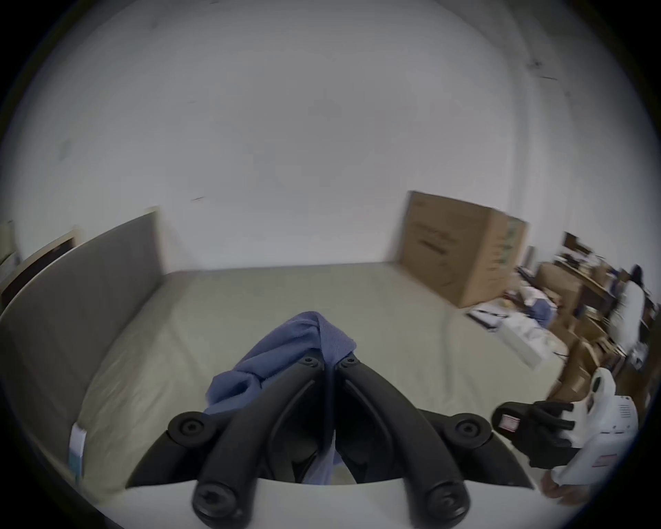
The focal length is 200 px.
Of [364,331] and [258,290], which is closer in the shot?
[364,331]

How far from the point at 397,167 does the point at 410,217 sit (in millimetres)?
328

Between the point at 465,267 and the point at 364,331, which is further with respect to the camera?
the point at 465,267

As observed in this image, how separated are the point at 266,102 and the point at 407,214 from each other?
1.070 meters

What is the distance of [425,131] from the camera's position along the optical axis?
989 millimetres

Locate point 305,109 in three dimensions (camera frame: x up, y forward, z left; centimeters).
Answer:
(80.3, 79.4, 13.2)

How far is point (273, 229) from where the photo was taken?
3.328 feet

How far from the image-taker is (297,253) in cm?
110.6

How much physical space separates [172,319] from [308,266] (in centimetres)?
76.5

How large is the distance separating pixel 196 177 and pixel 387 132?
1086 millimetres

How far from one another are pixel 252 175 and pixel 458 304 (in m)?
1.205

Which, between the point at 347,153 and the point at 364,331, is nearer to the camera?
the point at 364,331

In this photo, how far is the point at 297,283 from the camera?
3.060 ft

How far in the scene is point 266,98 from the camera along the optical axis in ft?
2.353

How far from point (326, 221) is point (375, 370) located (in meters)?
0.812

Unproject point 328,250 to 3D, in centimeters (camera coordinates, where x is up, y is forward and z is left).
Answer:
(8.9, 115.1, 1.5)

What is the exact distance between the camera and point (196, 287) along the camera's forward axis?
2.628 feet

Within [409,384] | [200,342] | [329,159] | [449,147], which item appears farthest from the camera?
[449,147]

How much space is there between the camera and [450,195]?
3.975 feet

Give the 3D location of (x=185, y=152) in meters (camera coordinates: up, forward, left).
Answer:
(0.577, 0.704, 0.741)

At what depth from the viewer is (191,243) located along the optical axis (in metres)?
0.899

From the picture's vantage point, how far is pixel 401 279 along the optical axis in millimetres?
1071

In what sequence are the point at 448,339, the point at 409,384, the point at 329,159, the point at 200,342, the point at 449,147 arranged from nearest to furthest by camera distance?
the point at 409,384
the point at 200,342
the point at 448,339
the point at 329,159
the point at 449,147
